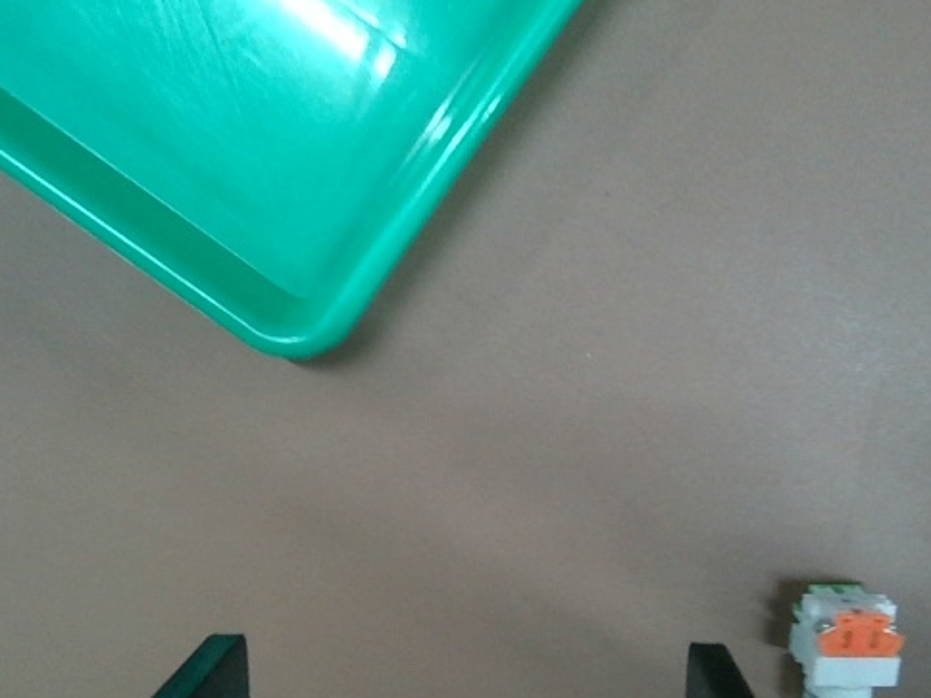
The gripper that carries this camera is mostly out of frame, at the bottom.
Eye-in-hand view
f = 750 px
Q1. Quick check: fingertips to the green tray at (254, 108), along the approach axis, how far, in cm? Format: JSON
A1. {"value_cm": 14.3}

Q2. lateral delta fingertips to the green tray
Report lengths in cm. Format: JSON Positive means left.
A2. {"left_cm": 9.3}

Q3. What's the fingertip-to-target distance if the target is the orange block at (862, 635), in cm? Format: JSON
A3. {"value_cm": 22.1}

